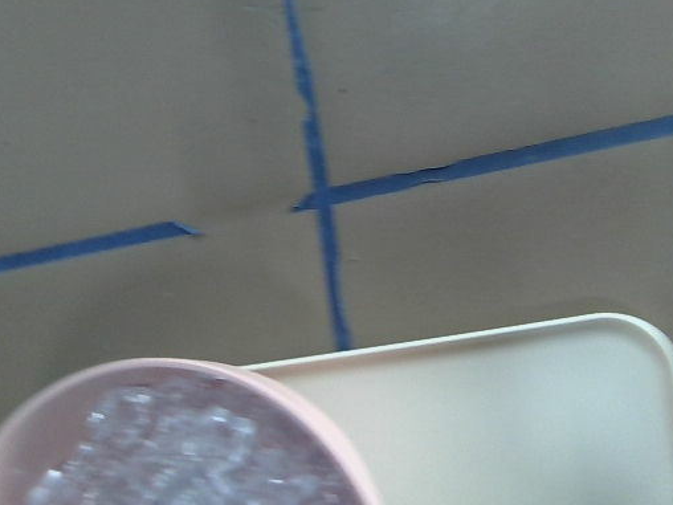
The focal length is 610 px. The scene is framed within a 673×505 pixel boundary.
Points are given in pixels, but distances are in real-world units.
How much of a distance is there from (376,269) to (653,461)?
6.72 inches

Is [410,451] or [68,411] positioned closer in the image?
[68,411]

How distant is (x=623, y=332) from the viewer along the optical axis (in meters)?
0.307

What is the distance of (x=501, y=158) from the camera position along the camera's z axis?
325 mm

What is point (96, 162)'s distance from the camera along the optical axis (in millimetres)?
378

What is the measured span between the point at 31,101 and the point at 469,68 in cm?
27.0

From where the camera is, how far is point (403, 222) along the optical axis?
0.337 meters

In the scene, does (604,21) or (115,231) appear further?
(115,231)

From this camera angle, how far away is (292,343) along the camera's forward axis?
0.350 metres

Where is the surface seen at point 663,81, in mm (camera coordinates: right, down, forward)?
(168, -88, 308)

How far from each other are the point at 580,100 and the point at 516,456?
190 millimetres

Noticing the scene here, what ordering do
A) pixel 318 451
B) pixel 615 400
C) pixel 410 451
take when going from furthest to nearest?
1. pixel 410 451
2. pixel 615 400
3. pixel 318 451

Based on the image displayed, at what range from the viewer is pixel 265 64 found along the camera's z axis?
0.354m

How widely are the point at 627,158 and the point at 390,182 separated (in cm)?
12.4

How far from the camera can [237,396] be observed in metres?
0.290

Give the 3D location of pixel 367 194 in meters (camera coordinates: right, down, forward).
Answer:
(0.017, -0.033, 0.341)

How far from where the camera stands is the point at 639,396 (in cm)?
30.7

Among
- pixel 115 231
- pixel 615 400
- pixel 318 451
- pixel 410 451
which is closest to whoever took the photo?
pixel 318 451

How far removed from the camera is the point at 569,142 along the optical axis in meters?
0.318

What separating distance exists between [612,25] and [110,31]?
0.951 ft

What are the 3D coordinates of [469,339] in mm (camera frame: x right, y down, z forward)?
(71, 47, 326)

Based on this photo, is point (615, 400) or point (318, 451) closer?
point (318, 451)

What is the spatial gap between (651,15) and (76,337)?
0.373 m
